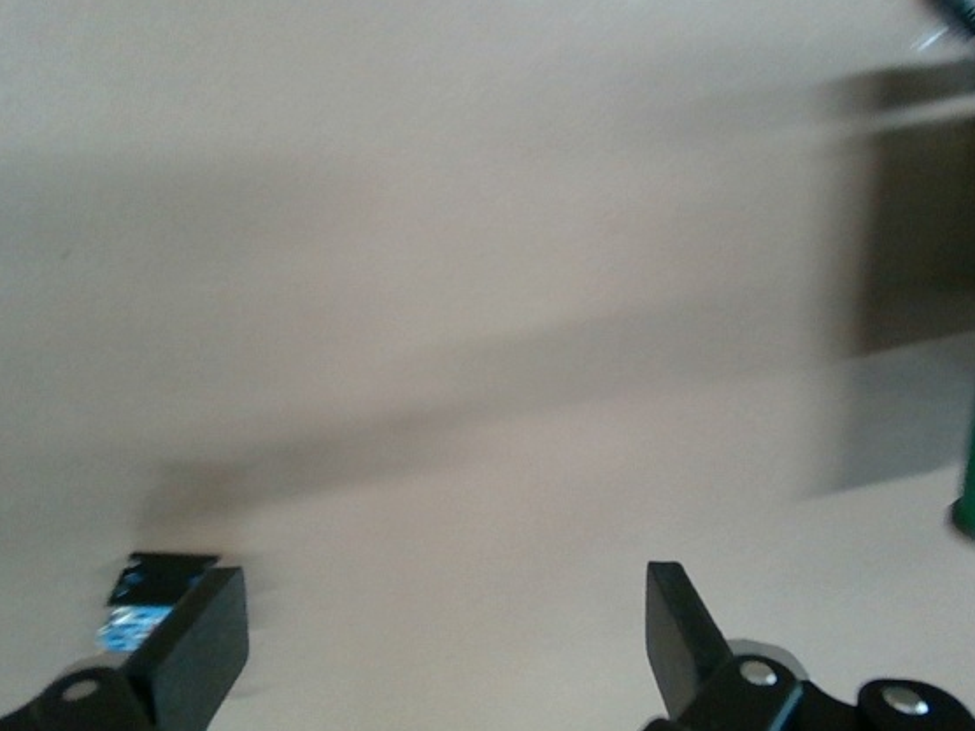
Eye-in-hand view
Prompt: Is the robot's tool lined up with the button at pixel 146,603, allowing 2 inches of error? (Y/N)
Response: N

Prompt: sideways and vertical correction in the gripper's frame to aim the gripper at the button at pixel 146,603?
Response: 4.4 inches left and 1.7 inches down

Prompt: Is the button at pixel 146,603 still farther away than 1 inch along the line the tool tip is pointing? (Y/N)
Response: Y

